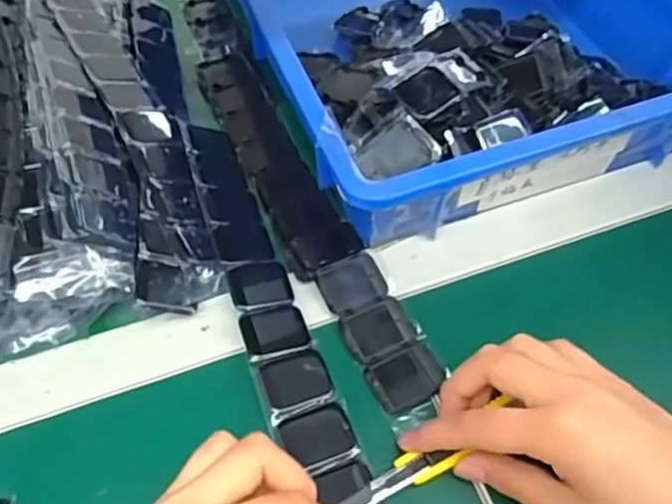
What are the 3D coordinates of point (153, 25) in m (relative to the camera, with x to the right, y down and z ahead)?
(-0.161, -0.197, 0.536)

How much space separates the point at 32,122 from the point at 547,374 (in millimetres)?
329

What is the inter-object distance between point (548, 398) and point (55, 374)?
269 millimetres

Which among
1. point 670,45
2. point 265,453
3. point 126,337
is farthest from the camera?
point 670,45

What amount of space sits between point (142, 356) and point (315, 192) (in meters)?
0.162

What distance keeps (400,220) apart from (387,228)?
1.2cm

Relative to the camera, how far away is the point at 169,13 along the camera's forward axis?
559 millimetres

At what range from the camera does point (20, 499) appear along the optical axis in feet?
1.044

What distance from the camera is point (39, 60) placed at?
1.392 ft

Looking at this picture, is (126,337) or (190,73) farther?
(190,73)

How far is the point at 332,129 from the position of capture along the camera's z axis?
0.375m

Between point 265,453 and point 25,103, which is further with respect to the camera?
point 25,103

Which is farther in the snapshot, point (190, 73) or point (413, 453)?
point (190, 73)

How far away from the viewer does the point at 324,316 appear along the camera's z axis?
0.381 meters

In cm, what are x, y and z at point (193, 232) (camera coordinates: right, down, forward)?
(-9.2, -1.3, 39.4)

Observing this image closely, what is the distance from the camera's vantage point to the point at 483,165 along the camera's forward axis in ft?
1.229

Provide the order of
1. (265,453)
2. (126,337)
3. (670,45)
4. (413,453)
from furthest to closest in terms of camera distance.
(670,45), (126,337), (413,453), (265,453)

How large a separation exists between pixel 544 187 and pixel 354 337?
16.8 centimetres

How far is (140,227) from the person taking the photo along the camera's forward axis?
378 millimetres

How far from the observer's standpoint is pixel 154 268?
373mm

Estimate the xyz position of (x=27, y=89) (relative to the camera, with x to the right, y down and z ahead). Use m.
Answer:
(-0.204, -0.107, 0.400)

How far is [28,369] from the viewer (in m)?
0.362

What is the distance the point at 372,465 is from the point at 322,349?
0.238 ft
